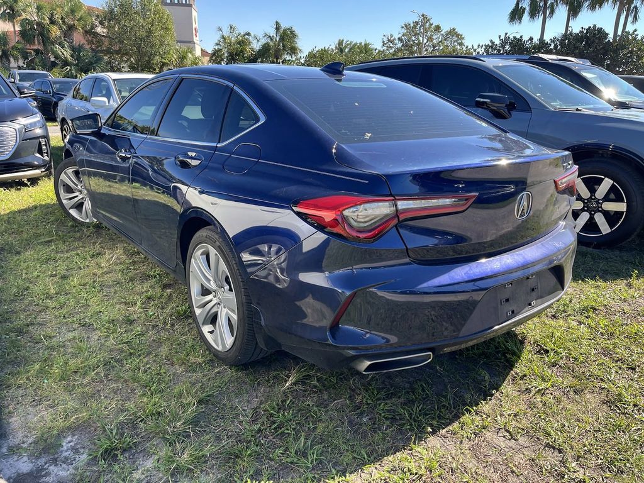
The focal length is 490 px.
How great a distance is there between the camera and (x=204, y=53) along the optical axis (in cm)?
7562

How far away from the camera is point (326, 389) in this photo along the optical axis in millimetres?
2510

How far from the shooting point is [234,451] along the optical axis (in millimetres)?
2096

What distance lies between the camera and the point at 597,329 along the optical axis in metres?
3.04

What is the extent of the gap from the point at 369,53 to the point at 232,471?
4791cm

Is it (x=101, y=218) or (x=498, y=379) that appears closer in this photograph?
(x=498, y=379)

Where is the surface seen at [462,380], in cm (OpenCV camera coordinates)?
(73, 72, 258)

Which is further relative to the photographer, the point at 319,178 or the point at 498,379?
the point at 498,379

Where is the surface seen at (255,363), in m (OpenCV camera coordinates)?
(-0.36, 0.66, 2.68)

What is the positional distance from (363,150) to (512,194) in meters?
0.66

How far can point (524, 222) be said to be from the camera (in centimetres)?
221

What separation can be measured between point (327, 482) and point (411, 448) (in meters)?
0.41

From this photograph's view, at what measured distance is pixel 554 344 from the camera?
2850 millimetres

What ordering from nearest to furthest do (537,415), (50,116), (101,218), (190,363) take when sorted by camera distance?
(537,415) < (190,363) < (101,218) < (50,116)

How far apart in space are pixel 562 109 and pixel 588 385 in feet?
9.99

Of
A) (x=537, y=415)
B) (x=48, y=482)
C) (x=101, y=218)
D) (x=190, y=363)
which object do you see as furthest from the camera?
(x=101, y=218)

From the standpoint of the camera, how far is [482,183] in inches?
78.9

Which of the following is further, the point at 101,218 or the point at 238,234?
the point at 101,218

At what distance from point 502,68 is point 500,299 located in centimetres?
400

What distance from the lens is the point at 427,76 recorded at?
583cm

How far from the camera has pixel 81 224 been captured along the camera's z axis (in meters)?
5.02

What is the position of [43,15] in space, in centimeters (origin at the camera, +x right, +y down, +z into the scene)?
(-1996, -1621, 3538)

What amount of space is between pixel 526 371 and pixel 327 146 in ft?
5.29
